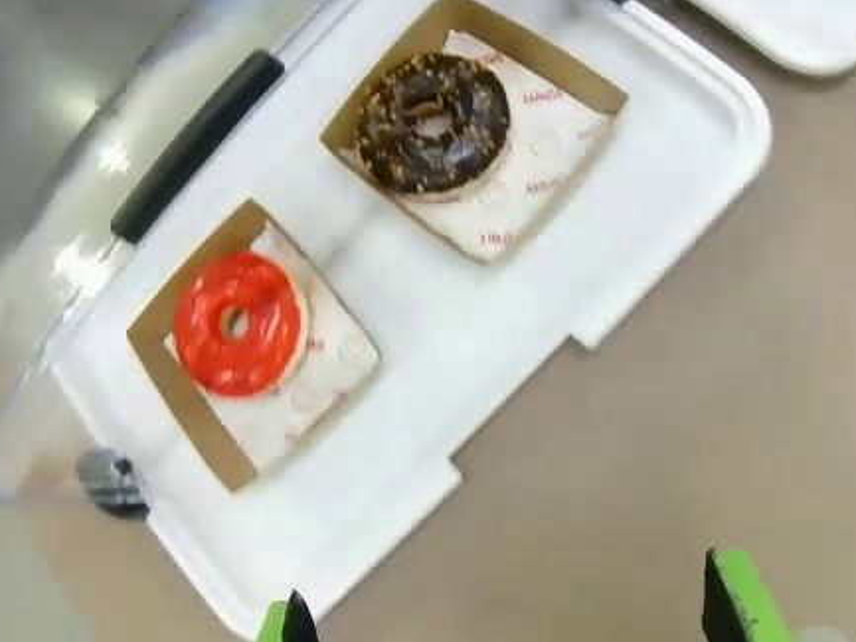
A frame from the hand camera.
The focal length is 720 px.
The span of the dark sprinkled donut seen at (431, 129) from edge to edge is 9.1 cm.
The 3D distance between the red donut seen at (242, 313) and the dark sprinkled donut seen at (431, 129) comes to 16.2 cm.
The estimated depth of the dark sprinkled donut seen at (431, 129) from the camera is 41.5 cm.
